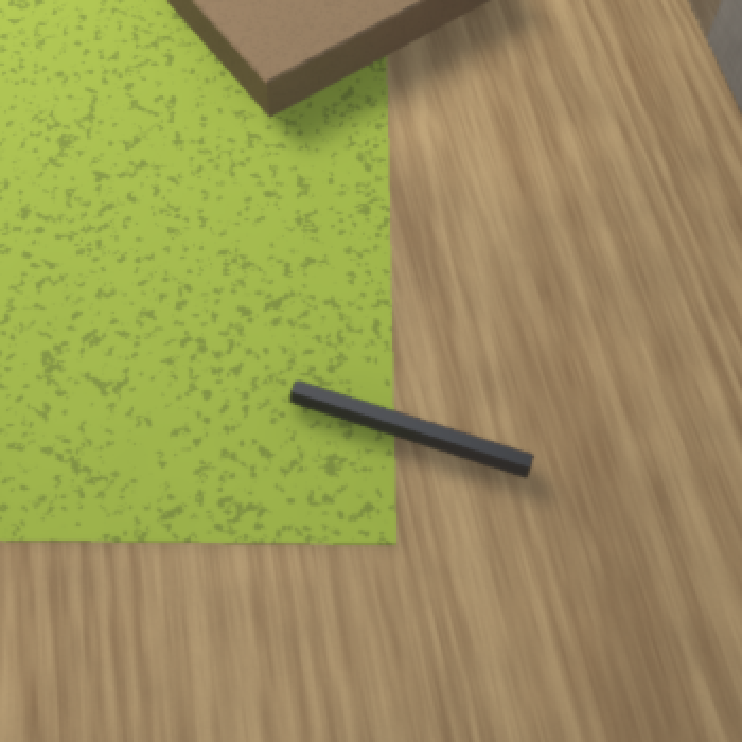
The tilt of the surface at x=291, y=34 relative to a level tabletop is 0 deg.
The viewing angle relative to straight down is 29 deg.
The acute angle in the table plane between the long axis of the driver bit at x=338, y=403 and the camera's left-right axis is 19 deg.
